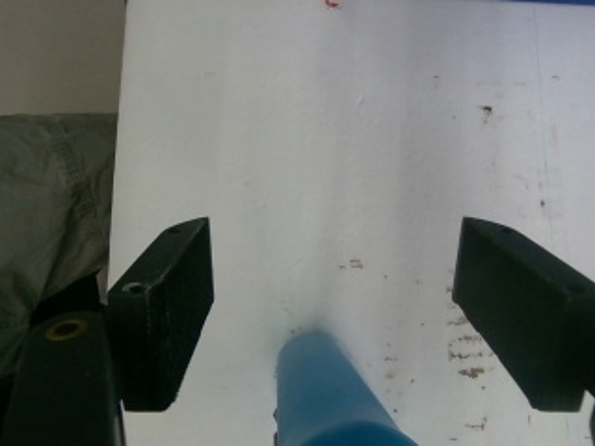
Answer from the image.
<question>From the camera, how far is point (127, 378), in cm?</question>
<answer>7.0</answer>
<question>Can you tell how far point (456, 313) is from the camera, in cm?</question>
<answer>26.6</answer>
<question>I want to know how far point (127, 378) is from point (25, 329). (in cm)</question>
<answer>42.0</answer>
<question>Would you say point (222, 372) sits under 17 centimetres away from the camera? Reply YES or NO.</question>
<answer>NO.</answer>
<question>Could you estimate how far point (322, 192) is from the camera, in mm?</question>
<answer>272</answer>
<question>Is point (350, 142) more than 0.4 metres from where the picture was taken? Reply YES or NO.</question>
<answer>NO.</answer>
